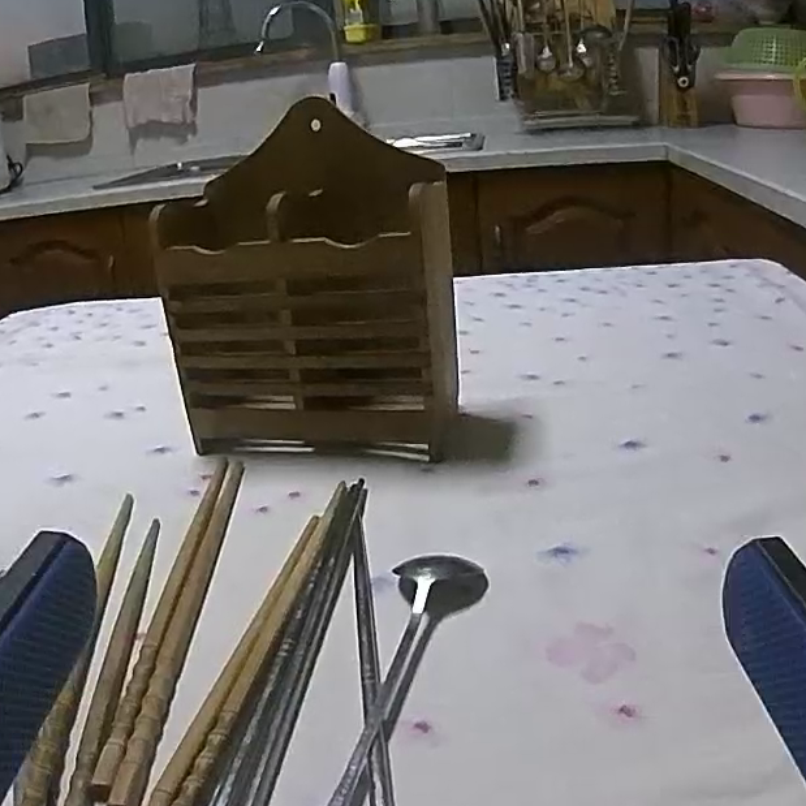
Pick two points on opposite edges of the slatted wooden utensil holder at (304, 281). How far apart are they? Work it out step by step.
Real size: about 19.0 cm
Edges: (292, 107), (314, 447)
Size in pixels = sqrt((314 - 292)^2 + (447 - 107)^2) = 341 px
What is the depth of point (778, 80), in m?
1.576
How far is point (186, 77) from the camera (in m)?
1.990
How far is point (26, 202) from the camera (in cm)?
156.8
